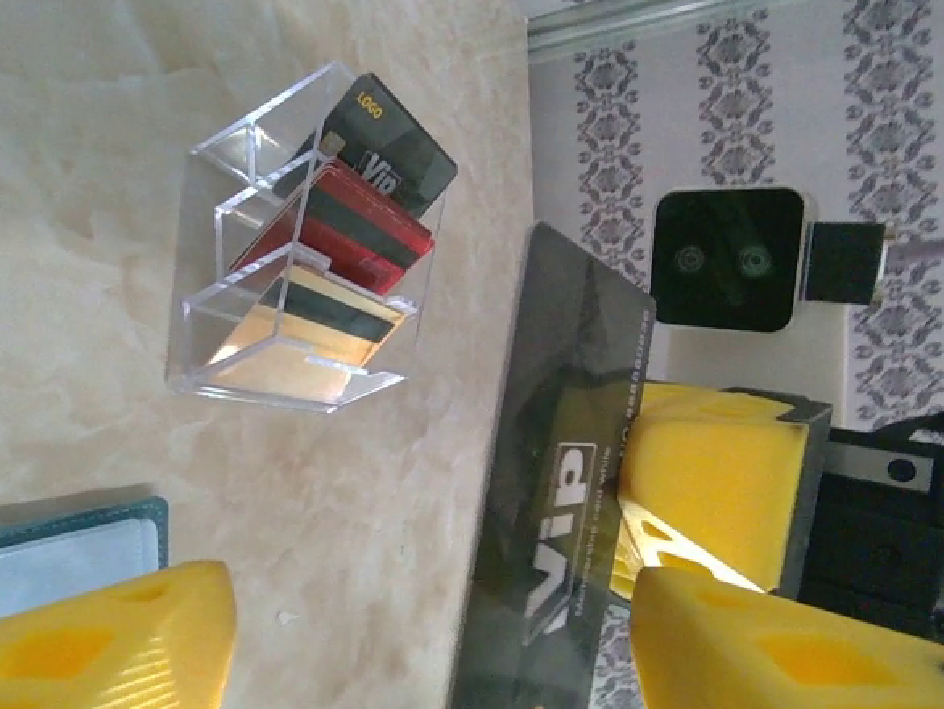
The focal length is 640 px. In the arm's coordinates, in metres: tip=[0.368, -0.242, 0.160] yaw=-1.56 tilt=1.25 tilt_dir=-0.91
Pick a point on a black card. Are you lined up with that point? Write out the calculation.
Black card: pixel (559, 522)
Going straight down, the gripper lands at: (432, 596)
Error right in the image ≈ 0.008 m
Error up in the image ≈ 0.010 m
Image right, in the arm's axes = (cos(yaw), sin(yaw)) = (cos(-1.56), sin(-1.56)) = (0.011, -1.000)
Image up, in the arm's axes = (-sin(yaw), cos(yaw)) = (1.000, 0.011)
Move = error right × image right + error up × image up = 0.008 × (0.011, -1.000) + 0.010 × (1.000, 0.011) = (0.010, -0.008) m
New position = tip + move = (0.368, -0.242) + (0.010, -0.008) = (0.378, -0.250) m
Distance to move = √(0.010² + (-0.008)²) = 0.013 m
Lined up (within 0.02 m)? 0.013 < 0.02, so yes
